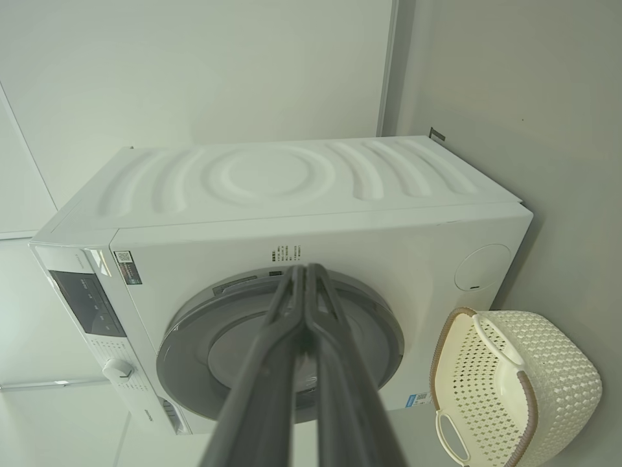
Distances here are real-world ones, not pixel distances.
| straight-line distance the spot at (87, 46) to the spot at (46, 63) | 0.124 metres. |
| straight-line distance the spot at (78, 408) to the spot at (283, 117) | 1.474 metres. |
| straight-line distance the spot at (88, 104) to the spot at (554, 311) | 1.232 metres. |
